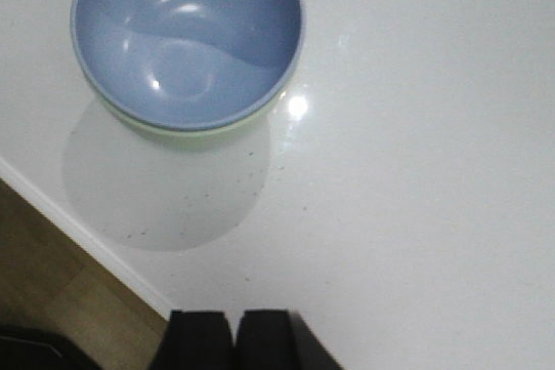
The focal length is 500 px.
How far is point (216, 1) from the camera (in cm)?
34.3
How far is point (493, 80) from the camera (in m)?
0.37
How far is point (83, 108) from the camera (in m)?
0.35
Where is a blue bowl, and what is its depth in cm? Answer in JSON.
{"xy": [183, 54], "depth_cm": 34.8}
